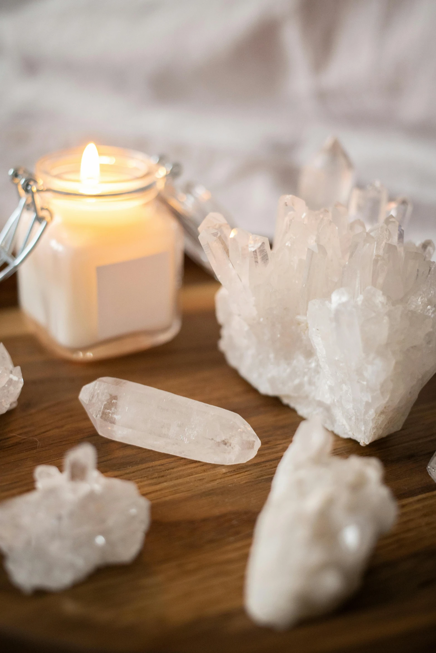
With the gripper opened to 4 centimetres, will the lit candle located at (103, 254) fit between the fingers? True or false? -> false
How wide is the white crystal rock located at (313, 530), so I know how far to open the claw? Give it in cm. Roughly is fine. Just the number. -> 3
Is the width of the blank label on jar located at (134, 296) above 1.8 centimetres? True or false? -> true
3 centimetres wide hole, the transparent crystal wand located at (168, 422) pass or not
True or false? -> true
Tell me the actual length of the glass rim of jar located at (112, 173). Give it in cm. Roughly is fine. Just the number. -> 5
